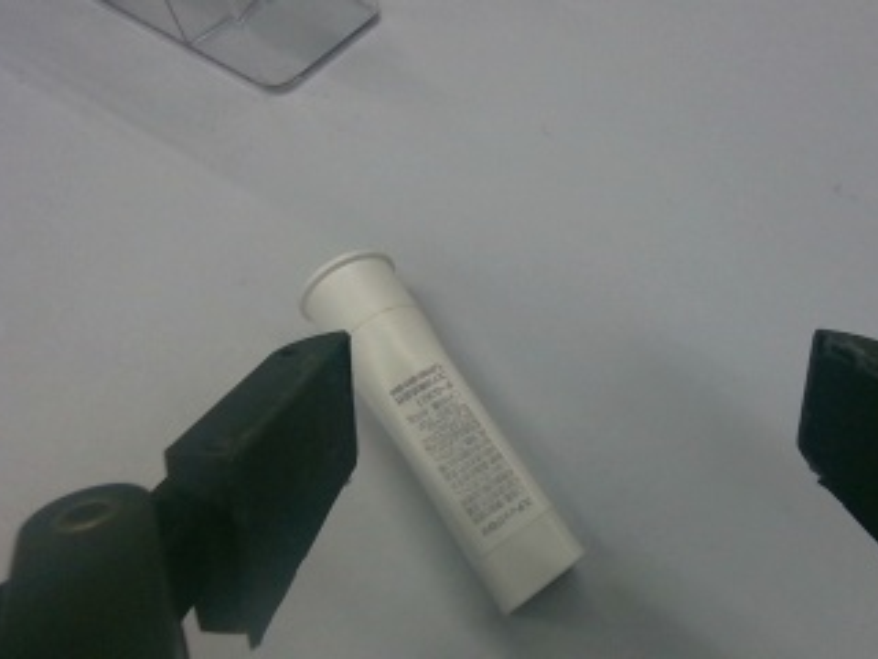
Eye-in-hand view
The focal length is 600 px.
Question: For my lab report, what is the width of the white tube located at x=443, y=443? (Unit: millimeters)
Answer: approximately 20mm

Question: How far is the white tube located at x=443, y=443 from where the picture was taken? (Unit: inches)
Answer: approximately 5.0in

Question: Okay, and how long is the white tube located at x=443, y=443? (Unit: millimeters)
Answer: approximately 88mm

